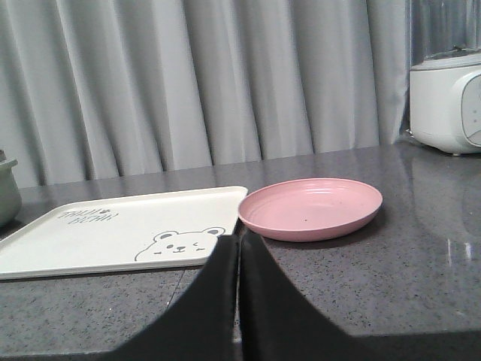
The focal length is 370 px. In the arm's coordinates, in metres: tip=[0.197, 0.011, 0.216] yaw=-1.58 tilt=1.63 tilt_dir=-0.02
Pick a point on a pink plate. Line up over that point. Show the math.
Pink plate: pixel (311, 210)
Spot straight below the gripper: below the image
Offset right in the image ≈ 0.084 m
Offset up in the image ≈ 0.385 m
Image right, in the arm's axes = (cos(yaw), sin(yaw)) = (cos(-1.58), sin(-1.58)) = (-0.009, -1.000)
Image up, in the arm's axes = (-sin(yaw), cos(yaw)) = (1.000, -0.009)
Move = offset right × image right + offset up × image up = 0.084 × (-0.009, -1.000) + 0.385 × (1.000, -0.009) = (0.384, -0.087) m
New position = tip + move = (0.197, 0.011) + (0.384, -0.087) = (0.581, -0.076) m
Distance to move = √(0.384² + (-0.087)²) = 0.394 m
Already lined up (within 0.02 m)? 0.394 ≥ 0.02, so no
